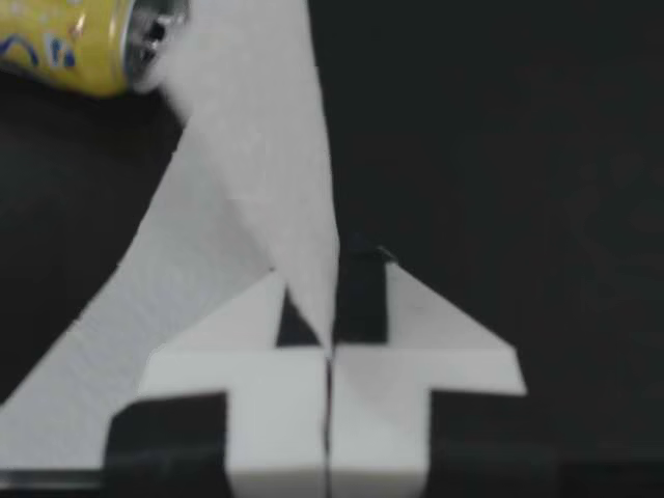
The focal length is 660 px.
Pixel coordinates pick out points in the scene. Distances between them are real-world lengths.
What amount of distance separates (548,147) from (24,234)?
228 millimetres

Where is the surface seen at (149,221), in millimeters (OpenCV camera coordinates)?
(-75, -16, 278)

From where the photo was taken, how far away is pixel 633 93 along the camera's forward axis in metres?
0.300

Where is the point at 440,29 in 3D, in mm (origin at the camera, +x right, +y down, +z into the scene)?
(54, -110, 318)

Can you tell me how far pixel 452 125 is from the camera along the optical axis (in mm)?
295

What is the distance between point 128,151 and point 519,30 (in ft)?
0.631

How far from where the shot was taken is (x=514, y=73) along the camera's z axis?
1.005 feet

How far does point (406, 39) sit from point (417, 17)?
0.016 meters

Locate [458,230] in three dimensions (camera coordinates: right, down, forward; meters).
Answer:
(0.053, -0.011, 0.273)

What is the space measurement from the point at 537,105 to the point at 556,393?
0.132 metres

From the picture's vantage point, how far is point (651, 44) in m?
0.311

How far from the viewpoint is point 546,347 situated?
252 millimetres

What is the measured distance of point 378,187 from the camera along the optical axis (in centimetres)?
28.3

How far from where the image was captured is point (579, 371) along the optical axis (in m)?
0.247

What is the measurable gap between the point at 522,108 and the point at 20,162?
8.88 inches

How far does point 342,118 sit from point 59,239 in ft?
0.436

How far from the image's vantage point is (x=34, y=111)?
302 mm

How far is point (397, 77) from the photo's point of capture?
0.307 metres
